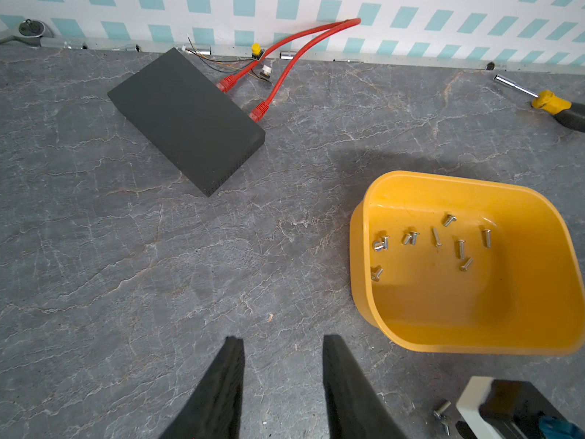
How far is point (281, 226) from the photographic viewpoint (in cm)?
29.4

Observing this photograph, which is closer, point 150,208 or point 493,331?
point 150,208

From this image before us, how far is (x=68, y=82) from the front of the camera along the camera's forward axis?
283 mm

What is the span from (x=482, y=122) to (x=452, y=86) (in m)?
0.072

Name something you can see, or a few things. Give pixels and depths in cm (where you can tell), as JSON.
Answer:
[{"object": "black box", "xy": [184, 117], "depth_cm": 27.5}, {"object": "screwdriver", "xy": [571, 114]}]

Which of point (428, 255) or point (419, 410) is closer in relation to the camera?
point (419, 410)

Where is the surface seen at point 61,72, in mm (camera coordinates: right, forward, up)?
(-288, 284, 171)

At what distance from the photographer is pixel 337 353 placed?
83mm

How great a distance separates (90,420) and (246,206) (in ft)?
0.773

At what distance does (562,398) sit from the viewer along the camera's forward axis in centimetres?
31.3

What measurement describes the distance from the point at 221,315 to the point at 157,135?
19.8cm

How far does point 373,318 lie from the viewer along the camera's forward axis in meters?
0.236

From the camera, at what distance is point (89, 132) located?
274 mm

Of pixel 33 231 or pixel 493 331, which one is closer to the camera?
pixel 33 231

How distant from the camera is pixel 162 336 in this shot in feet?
0.792

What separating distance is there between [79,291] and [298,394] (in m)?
0.241

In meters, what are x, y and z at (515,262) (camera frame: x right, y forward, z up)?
(0.284, 0.332, -0.051)

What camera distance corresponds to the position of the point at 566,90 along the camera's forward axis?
470 mm
